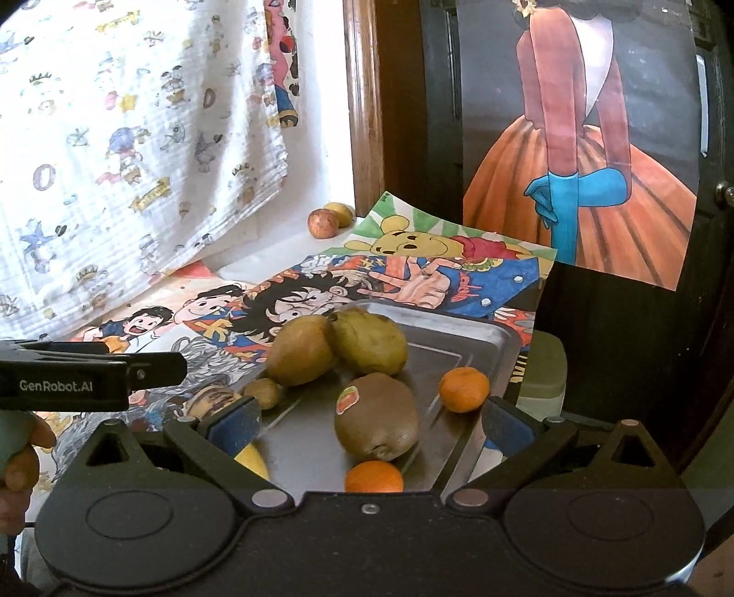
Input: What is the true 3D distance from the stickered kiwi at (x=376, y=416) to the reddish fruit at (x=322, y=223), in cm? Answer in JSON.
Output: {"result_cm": 52.1}
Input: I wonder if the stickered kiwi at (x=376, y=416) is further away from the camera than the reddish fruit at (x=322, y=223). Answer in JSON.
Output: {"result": false}
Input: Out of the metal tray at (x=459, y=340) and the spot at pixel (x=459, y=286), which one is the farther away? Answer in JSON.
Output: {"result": "spot at pixel (x=459, y=286)"}
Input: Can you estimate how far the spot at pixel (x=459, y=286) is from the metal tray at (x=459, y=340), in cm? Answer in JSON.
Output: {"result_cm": 9.6}
